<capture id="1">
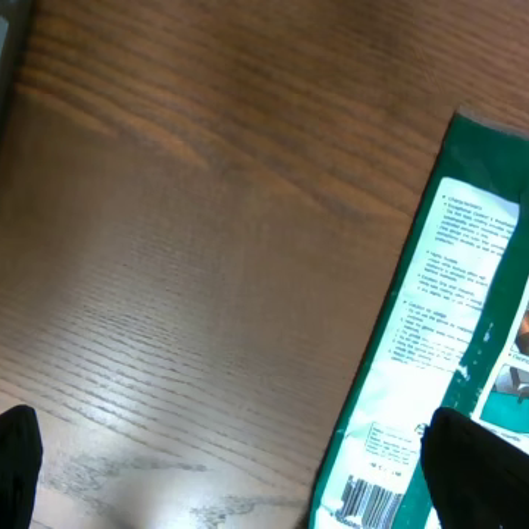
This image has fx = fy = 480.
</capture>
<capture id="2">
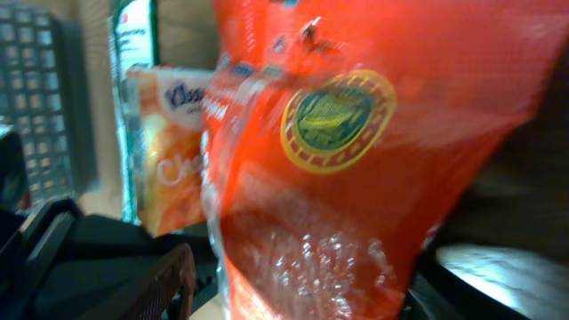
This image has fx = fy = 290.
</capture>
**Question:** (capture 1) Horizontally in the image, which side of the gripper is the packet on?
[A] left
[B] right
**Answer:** B

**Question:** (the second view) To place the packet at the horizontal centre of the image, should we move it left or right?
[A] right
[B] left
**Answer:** A

